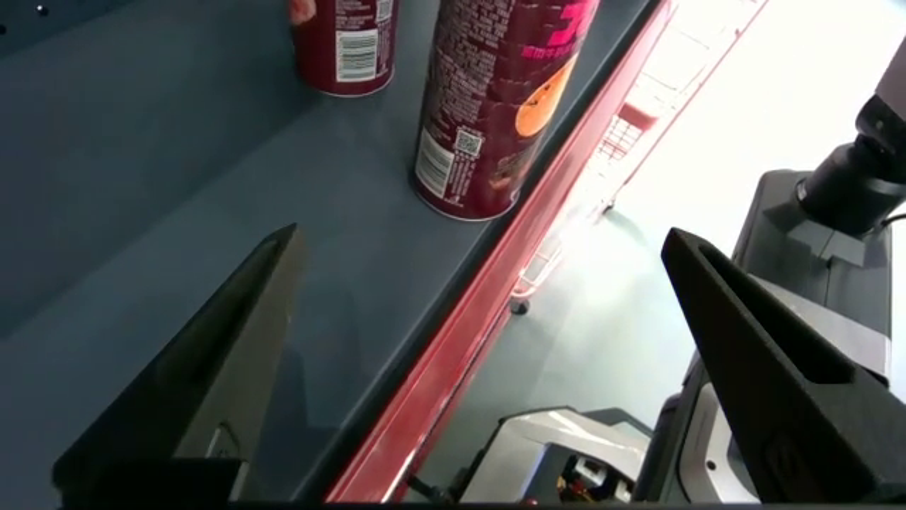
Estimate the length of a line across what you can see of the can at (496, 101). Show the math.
Physical span ≈ 5.9 cm
Edges: (427, 82), (551, 116)
Span in the image = sqrt((551 - 427)^2 + (116 - 82)^2) = 129 px
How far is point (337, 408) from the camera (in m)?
0.194
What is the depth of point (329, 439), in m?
0.187
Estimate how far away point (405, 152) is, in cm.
27.8
